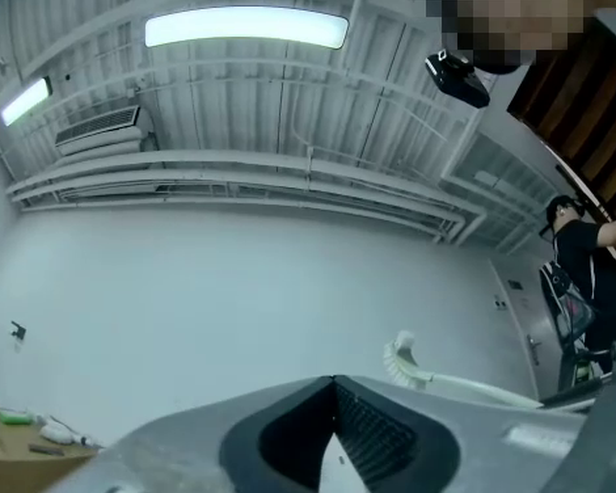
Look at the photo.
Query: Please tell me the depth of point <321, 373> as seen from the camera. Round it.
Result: 36 in
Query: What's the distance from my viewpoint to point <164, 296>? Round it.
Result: 43 in
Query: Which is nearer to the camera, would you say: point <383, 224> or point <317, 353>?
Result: point <317, 353>
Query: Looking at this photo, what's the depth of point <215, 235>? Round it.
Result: 59 in
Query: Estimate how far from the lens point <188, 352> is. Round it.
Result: 35 in
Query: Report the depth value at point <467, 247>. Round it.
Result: 73 in
